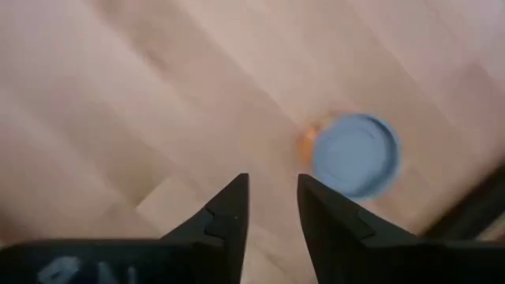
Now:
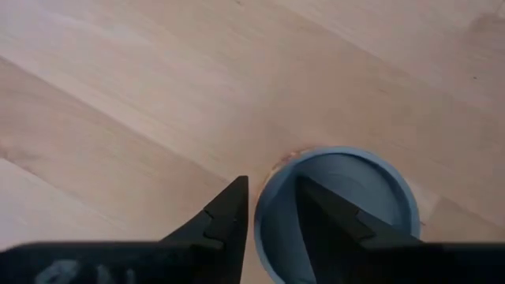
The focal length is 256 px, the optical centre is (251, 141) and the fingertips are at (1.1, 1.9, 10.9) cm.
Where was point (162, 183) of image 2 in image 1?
[256, 117]
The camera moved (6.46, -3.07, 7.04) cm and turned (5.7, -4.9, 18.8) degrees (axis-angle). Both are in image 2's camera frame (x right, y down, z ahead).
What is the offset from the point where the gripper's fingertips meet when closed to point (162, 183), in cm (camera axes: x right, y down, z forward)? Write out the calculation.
In image 1: (256, 117)
Lens distortion: small
Without the rotation = (256, 117) rotated by (-5.7, 4.9, -18.8) degrees = (274, 138)
Shift in x = 274 - 162 = 112 px
Pixels from centre = 274 - 251 = 23 px
Depth = (focal length * move right - pixels from centre * move ahead) / shift = (256 * 6.46 - 23 * 7.04) / 112 = (1653.76 - 161.92) / 112 = 1491.84 / 112 = 13.3 cm
Right of the camera = (x - centre x) * depth / focal length = (162 - 251) * 13.3 / 256 = -4.6 cm
Down from the camera = (y - centre y) * depth / focal length = (183 - 141) * 13.3 / 256 = 2.2 cm
From the fingertips = (right, down, depth) - fingertips = (-4.6, 2.2, 13.3) - (1.1, 1.9, 10.9) = (-5.7, 0.3, 2.4) cm
Between the fingers? no
